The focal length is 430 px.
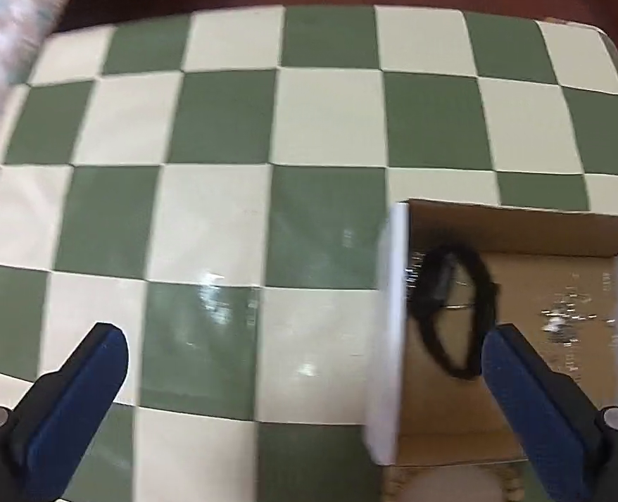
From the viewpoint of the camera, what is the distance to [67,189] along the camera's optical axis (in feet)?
0.919

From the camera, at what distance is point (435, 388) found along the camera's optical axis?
242 millimetres

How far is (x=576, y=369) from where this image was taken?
24.0cm

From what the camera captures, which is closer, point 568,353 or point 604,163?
point 568,353

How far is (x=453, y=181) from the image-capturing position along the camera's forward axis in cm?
27.5

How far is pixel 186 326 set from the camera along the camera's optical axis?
0.256m

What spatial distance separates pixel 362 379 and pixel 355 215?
3.98 inches

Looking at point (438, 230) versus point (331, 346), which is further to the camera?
point (331, 346)

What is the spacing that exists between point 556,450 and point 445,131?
0.828 feet

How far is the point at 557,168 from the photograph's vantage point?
0.276 meters

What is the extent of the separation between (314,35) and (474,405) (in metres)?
0.289

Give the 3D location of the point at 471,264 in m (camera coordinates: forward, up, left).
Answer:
(0.241, -0.009, -0.095)

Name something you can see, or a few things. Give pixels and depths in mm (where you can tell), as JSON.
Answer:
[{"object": "box", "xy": [532, 227], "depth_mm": 213}, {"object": "black band", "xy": [448, 315]}]

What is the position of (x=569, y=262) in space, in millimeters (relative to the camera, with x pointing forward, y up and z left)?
(257, -13, -177)

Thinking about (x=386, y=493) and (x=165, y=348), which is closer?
(x=386, y=493)

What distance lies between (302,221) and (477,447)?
17.0 cm

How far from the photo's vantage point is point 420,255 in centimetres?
25.5

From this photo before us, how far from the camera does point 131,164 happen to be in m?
0.284
